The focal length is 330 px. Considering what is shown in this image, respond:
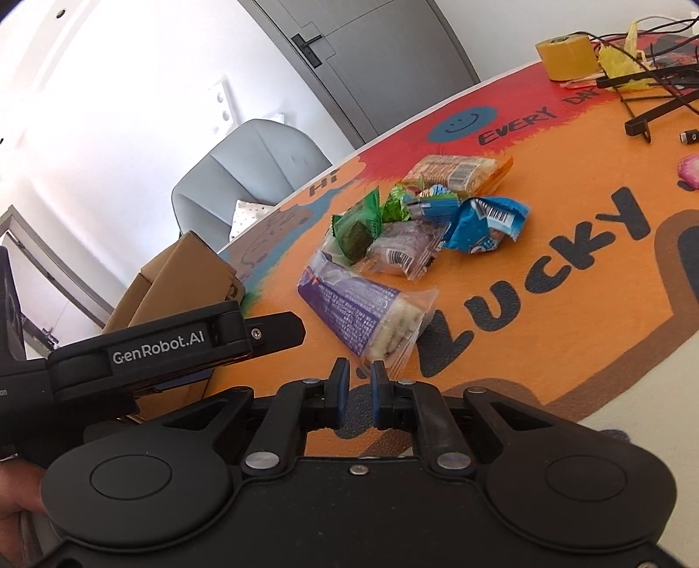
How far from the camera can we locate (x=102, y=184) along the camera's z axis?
1.73 m

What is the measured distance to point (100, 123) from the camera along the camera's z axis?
4.759 ft

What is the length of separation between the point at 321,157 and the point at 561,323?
873 millimetres

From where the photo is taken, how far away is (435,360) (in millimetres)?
170

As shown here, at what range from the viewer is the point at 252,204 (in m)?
0.89

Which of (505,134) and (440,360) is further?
(505,134)

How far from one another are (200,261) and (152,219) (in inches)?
85.99

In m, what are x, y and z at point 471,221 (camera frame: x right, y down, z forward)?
(0.067, -0.040, 0.185)

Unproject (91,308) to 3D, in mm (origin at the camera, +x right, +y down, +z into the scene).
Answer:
(-2323, 172, 2124)

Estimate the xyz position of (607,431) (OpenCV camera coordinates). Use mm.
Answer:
(101, 58, 94)

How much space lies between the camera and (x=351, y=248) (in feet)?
0.87

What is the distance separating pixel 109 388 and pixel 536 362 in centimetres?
17.3

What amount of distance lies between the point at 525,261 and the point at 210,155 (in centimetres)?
99.7

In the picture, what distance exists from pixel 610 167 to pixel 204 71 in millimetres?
1990

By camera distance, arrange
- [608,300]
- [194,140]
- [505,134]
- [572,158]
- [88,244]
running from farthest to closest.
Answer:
[88,244], [194,140], [505,134], [572,158], [608,300]

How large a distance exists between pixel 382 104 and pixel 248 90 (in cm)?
76.7

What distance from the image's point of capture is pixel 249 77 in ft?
4.83

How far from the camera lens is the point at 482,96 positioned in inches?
14.89

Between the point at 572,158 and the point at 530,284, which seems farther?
the point at 572,158

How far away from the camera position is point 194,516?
0.124ft

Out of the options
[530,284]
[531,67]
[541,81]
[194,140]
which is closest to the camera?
[530,284]

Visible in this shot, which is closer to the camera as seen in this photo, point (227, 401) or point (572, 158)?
point (227, 401)

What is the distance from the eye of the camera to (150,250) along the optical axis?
7.018ft
